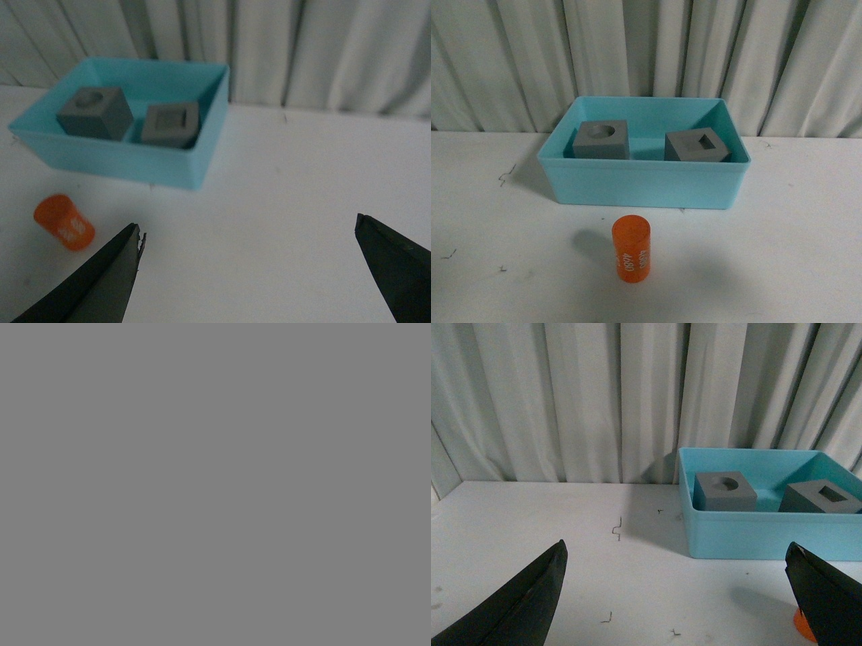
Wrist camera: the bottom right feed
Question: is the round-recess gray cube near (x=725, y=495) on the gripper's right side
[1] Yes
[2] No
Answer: 1

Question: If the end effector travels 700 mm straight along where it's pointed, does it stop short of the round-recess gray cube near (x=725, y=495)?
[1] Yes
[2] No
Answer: 2

